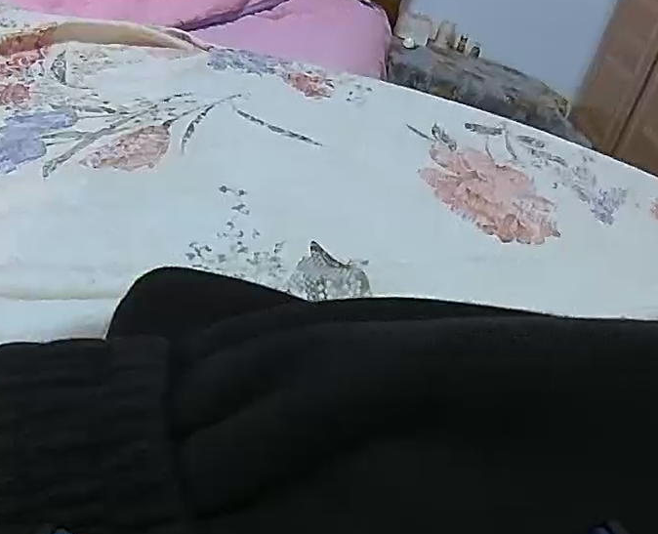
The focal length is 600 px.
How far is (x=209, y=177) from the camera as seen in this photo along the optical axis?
30.0 cm

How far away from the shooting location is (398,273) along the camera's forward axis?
0.876ft

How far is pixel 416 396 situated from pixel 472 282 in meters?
0.151

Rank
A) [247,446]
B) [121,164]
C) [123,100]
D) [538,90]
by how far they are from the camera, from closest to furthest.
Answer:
1. [247,446]
2. [121,164]
3. [123,100]
4. [538,90]

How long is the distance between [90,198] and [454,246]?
17.7 centimetres

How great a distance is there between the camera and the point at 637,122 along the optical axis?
4.310ft

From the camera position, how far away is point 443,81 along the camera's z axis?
4.555 ft

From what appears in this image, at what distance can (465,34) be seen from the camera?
5.560 ft

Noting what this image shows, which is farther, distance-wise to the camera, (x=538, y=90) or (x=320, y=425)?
(x=538, y=90)

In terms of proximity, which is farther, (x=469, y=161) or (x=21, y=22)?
(x=21, y=22)

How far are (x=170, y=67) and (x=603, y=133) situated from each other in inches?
54.20

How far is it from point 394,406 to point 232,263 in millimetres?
130

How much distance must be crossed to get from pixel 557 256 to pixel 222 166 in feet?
0.615

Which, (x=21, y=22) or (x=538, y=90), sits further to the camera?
(x=538, y=90)

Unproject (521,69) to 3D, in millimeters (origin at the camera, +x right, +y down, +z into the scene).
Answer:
(582, -623, 1728)

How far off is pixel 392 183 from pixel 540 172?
0.448ft

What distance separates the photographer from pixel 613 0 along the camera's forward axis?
1.548 m

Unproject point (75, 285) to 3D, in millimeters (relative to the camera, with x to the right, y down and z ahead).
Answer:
(-95, 5, 213)

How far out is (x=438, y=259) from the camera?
0.935 feet

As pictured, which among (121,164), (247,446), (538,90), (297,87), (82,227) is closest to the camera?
(247,446)

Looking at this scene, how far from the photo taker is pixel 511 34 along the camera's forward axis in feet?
5.494

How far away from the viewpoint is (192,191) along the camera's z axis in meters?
0.285

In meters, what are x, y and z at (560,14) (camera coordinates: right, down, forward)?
(0.680, -0.783, 1.610)
